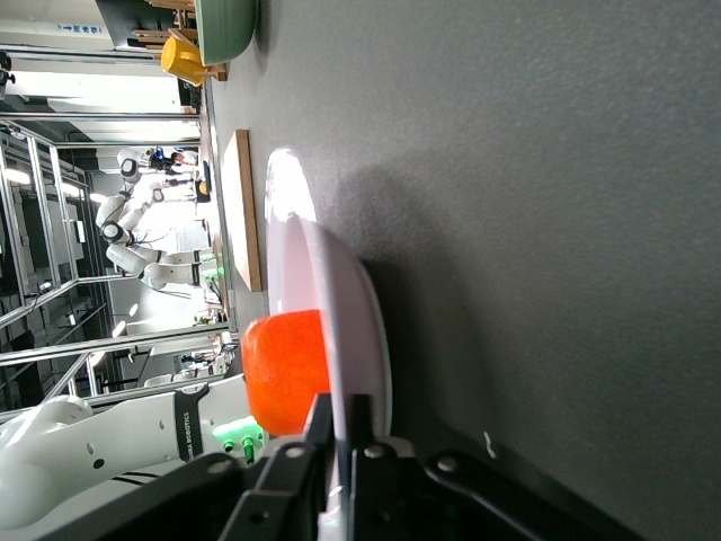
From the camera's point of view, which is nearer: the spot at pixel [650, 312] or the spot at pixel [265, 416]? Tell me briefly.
It's the spot at pixel [650, 312].
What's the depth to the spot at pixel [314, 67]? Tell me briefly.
Roughly 26.8 centimeters from the viewpoint.
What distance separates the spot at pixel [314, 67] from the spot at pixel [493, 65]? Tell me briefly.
Around 18.3 centimeters, point to point.
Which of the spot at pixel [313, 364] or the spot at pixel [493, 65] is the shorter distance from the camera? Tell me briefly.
Going with the spot at pixel [493, 65].
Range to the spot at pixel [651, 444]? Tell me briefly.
7.9 centimeters or so.
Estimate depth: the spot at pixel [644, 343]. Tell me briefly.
8.0 centimeters from the camera.
